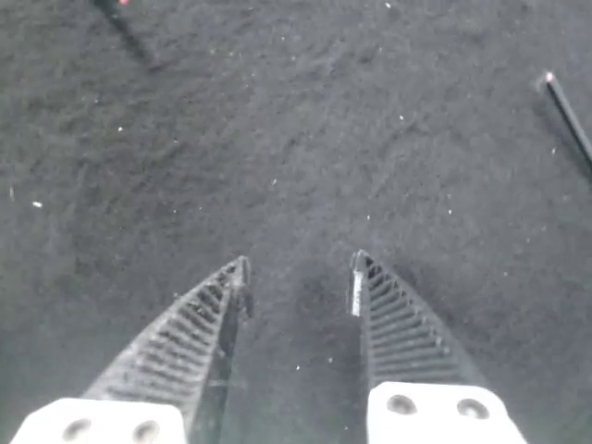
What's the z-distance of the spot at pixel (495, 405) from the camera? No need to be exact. ~76 mm
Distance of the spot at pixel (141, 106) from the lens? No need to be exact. ~158 mm
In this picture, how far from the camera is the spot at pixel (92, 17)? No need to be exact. ~161 mm
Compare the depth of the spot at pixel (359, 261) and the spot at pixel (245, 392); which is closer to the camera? the spot at pixel (359, 261)
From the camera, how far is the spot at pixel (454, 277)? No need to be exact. ~152 mm
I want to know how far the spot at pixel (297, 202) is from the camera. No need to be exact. ~155 mm
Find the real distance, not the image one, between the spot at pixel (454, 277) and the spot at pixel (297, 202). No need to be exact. ~63 mm
